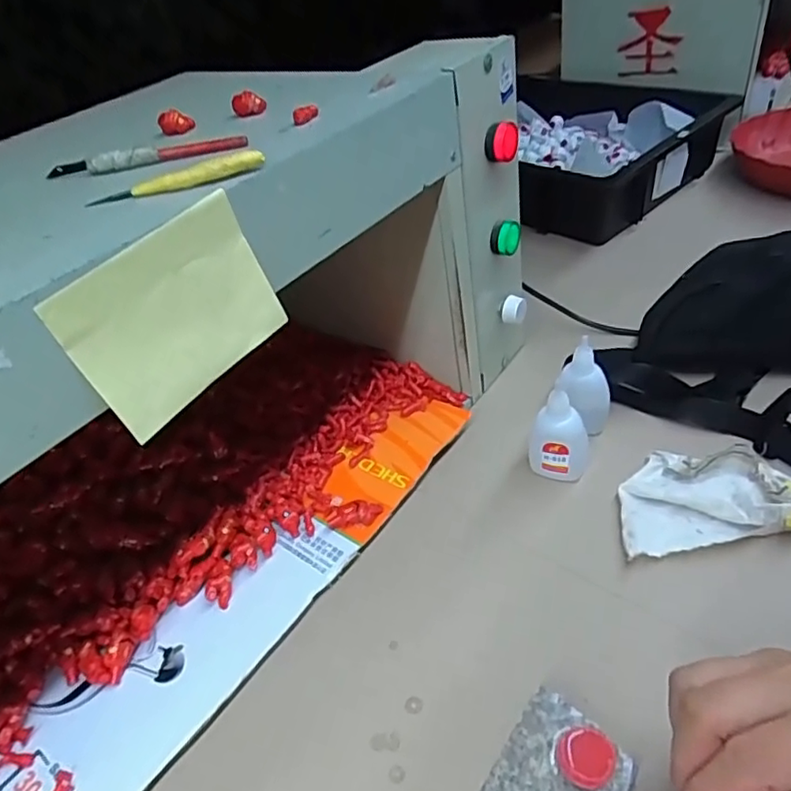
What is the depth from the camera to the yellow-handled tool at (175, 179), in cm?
28.9
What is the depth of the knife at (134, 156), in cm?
33.3
